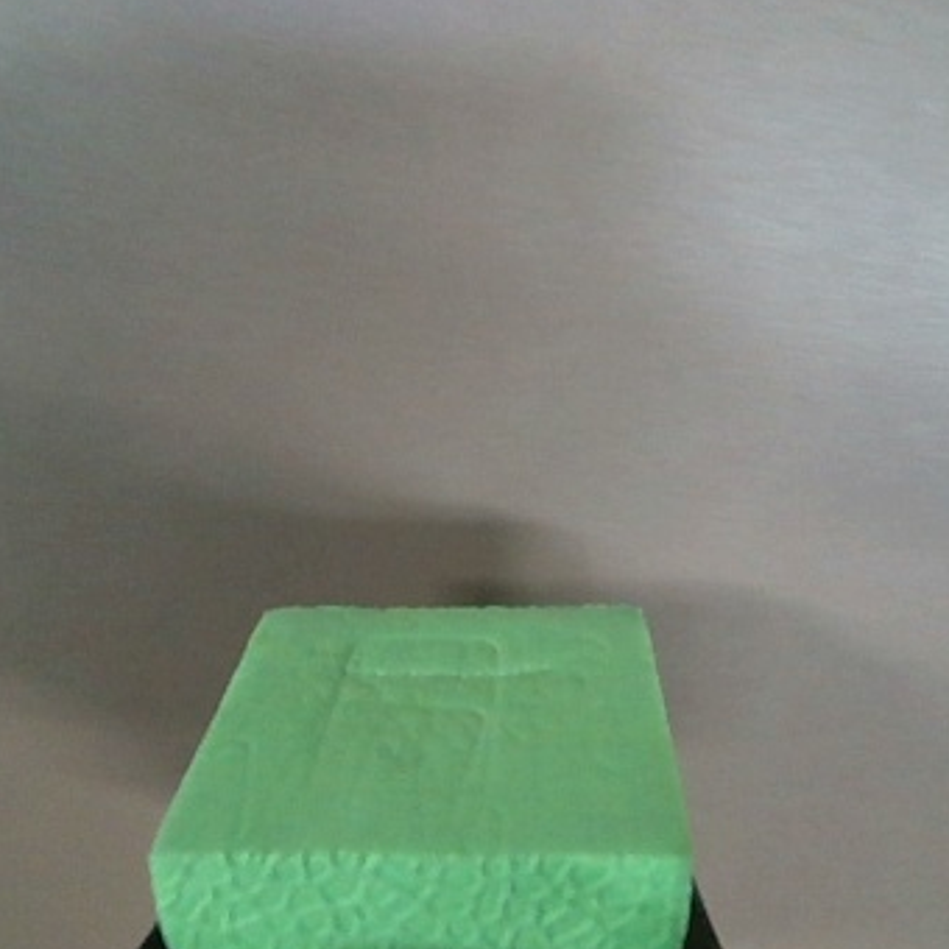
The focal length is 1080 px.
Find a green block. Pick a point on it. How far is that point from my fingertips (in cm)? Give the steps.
Where the fingertips would meet: pixel (443, 894), depth: about 16.4 cm
Green block: pixel (425, 866), depth: about 11.4 cm
Ahead = object depth - fingertip depth = 11.4 - 16.4 = -5.0 cm
Right of the fingertips: about 0.1 cm
Down from the fingertips: about -2.1 cm
Straight-line distance = sqrt(ahead^2 + right^2 + down^2) = sqrt((-5.0)^2 + 0.1^2 + (-2.1)^2) = 5.4 cm
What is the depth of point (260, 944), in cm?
11.9
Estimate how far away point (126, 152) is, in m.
0.192
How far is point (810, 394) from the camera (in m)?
0.201
